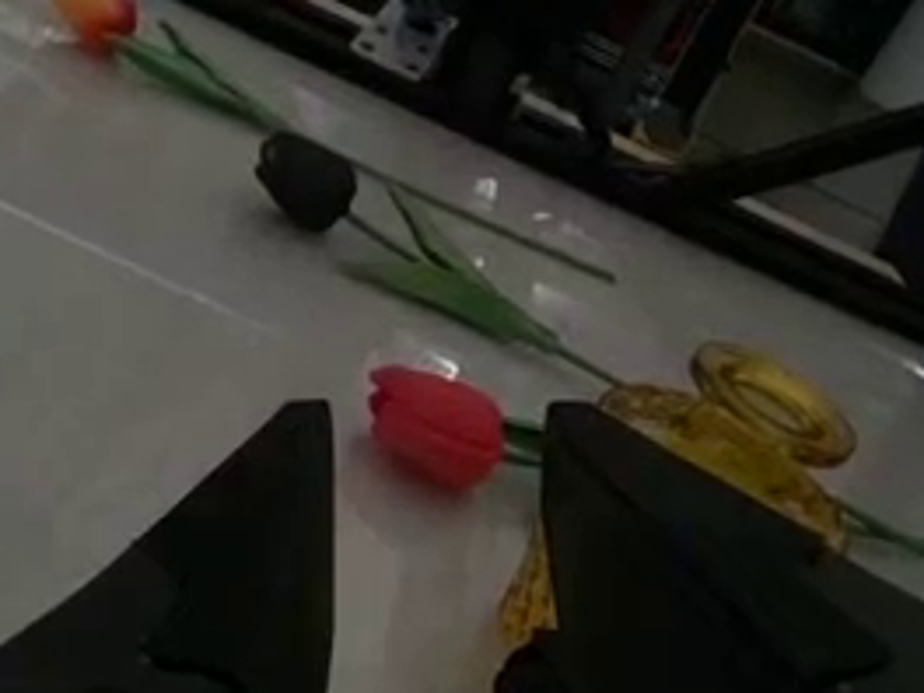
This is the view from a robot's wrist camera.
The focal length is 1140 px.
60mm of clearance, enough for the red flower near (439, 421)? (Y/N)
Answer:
Y
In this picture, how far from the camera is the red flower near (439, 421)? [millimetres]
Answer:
roughly 369mm
